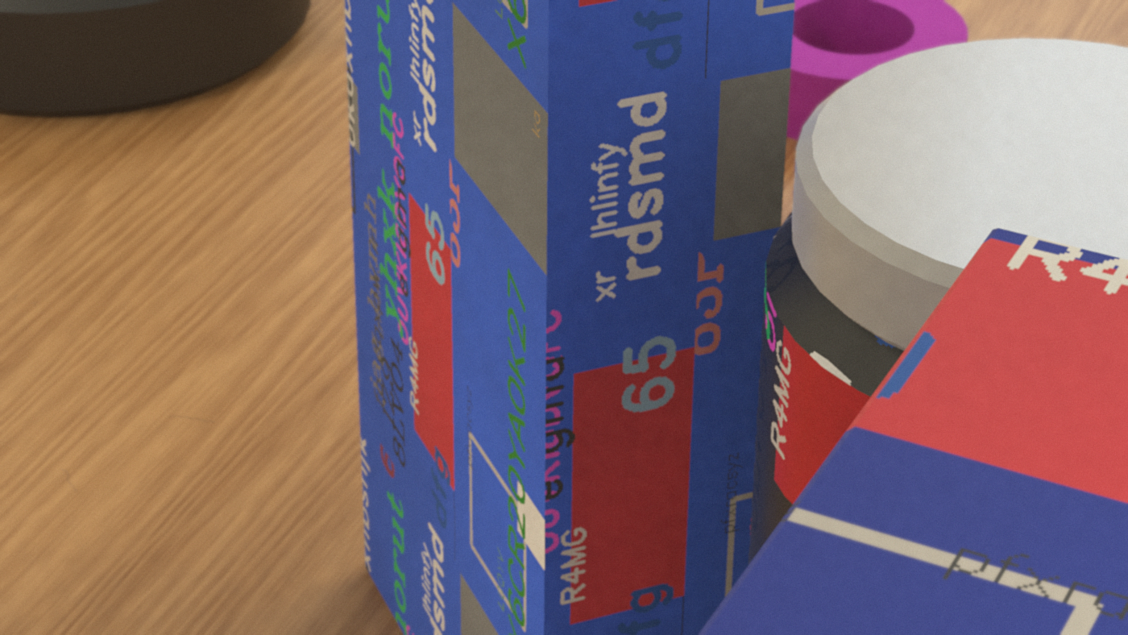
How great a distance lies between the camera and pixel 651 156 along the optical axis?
393 mm

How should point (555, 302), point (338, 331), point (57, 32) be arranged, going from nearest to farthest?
point (555, 302) < point (338, 331) < point (57, 32)

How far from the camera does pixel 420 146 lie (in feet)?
1.45

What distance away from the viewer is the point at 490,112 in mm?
406

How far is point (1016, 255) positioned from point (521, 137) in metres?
0.15

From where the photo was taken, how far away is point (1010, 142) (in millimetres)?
363

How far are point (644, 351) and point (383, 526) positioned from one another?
0.12m

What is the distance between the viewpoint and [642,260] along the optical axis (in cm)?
40.2

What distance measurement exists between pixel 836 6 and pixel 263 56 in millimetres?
148

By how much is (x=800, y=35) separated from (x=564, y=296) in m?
0.32

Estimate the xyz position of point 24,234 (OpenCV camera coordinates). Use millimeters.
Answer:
(-126, -19, 638)

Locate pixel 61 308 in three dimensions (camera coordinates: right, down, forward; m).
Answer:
(-0.112, -0.002, 0.611)

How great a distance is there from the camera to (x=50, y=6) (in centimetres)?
66.7

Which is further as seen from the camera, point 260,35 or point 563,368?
point 260,35

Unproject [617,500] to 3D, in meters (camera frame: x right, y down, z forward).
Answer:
(0.008, 0.028, 0.424)

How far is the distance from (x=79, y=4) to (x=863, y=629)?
1.604ft

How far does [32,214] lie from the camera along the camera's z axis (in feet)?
2.12

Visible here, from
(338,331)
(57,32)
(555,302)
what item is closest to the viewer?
(555,302)

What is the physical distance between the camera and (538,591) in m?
0.43

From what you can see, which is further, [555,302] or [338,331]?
[338,331]

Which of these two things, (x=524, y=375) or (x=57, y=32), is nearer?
(x=524, y=375)

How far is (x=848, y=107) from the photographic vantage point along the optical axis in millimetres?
370

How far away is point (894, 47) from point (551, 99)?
0.34 m
